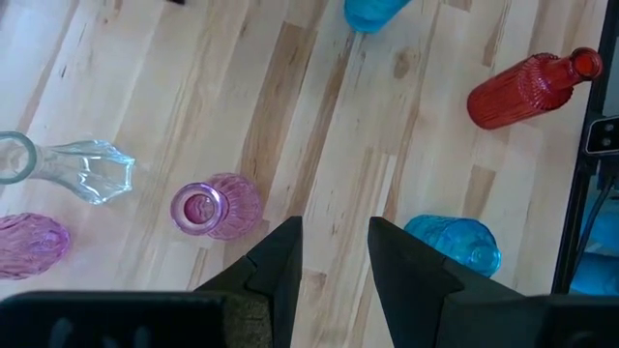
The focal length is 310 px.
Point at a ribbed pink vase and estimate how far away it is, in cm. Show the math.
Position in the image: (35, 241)
Edge pixels: (34, 214), (34, 274)
Span in pixels = 274 - 214 = 60 px
Physical span ~ 5.5 cm
Depth = focal length * physical span / span in pixels = 310 * 5.5 / 60 = 28.4 cm
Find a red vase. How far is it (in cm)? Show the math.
Position in the image: (529, 90)
Edge pixels: (526, 59), (543, 112)
Span in pixels = sqrt((543 - 526)**2 + (112 - 59)**2) = 56 px
Physical span ~ 5.4 cm
Depth = focal length * physical span / span in pixels = 310 * 5.4 / 56 = 29.9 cm
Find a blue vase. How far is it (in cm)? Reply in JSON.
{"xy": [456, 236], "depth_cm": 28.0}
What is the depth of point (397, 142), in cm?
37.3
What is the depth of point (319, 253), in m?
0.353
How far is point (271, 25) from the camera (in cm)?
36.9
